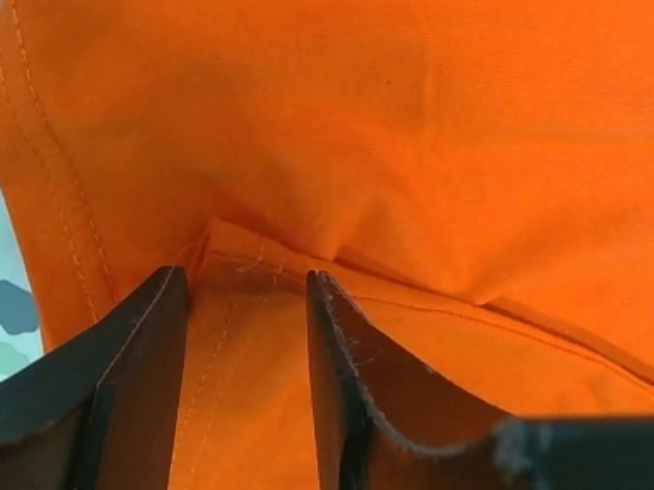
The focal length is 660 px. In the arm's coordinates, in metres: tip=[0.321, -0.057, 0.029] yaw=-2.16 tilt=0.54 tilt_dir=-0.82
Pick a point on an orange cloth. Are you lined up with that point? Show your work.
Orange cloth: at (448, 38)
Going straight down, the gripper lands at: (238, 254)
Offset right in the image ≈ 0.049 m
Offset up in the image ≈ 0.052 m
Image right, in the arm's axes = (cos(yaw), sin(yaw)) = (cos(-2.16), sin(-2.16)) = (-0.556, -0.831)
Image up, in the arm's axes = (-sin(yaw), cos(yaw)) = (0.831, -0.556)
Move = offset right × image right + offset up × image up = 0.049 × (-0.556, -0.831) + 0.052 × (0.831, -0.556) = (0.016, -0.070) m
Goal = tip + move = (0.321, -0.057) + (0.016, -0.070) = (0.337, -0.127) m
Length of the move = √(0.016² + (-0.070)²) = 0.072 m
Lined up (within 0.02 m)? 0.072 ≥ 0.02, so no
